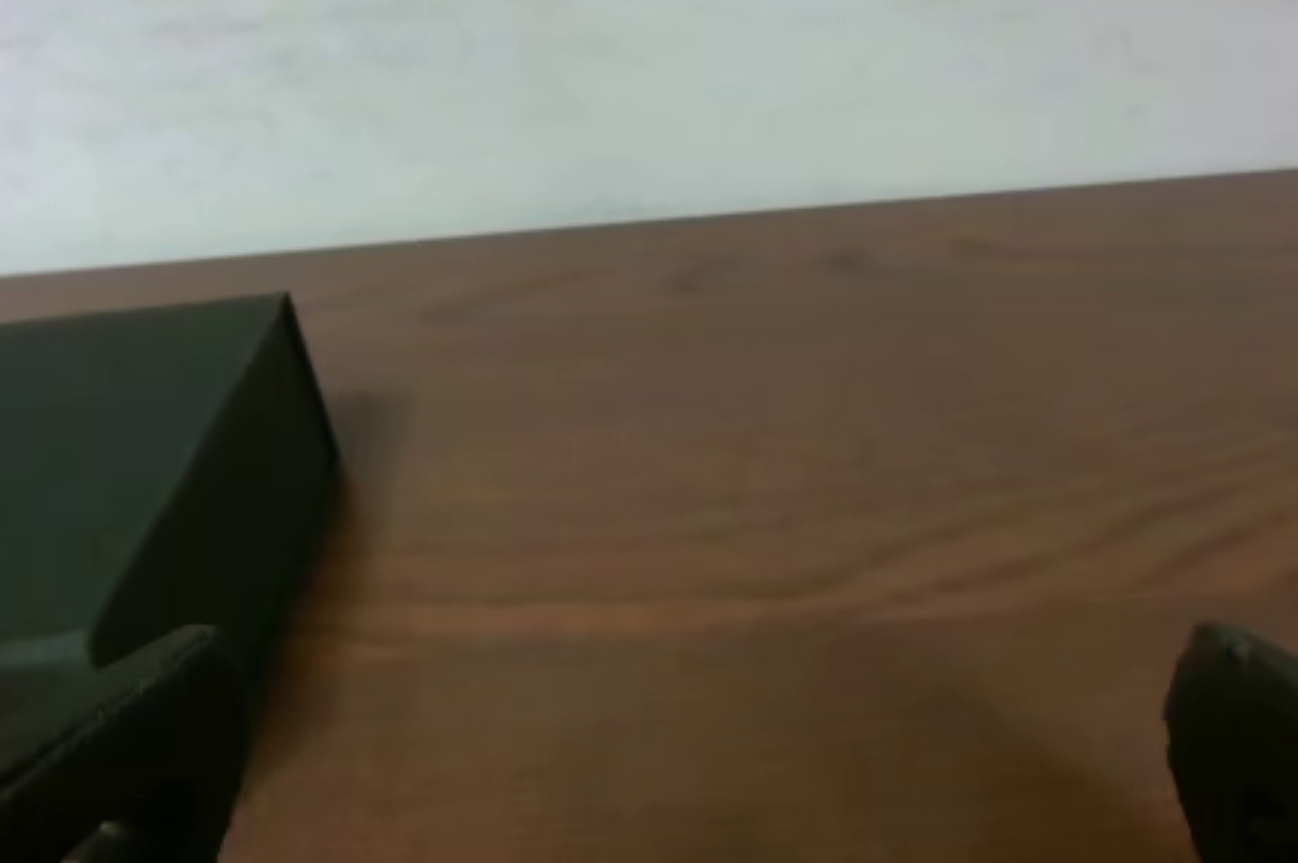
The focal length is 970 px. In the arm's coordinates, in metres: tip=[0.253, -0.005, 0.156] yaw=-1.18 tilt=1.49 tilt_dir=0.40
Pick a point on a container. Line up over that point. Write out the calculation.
Container: at (19, 501)
Spot straight below the gripper: below the picture
Error right in the picture: about -0.201 m
Error up in the picture: about 0.148 m
Picture right, in the arm's axes = (cos(yaw), sin(yaw)) = (cos(-1.18), sin(-1.18)) = (0.381, -0.925)
Picture up, in the arm's axes = (-sin(yaw), cos(yaw)) = (0.925, 0.381)
Move = error right * picture right + error up * picture up = -0.201 * (0.381, -0.925) + 0.148 * (0.925, 0.381) = (0.060, 0.242) m
Goal = tip + move = (0.253, -0.005) + (0.060, 0.242) = (0.313, 0.237) m
Length of the move = sqrt(0.060^2 + 0.242^2) = 0.249 m
Lined up before the move (within 0.02 m)? 0.249 >= 0.02, so no
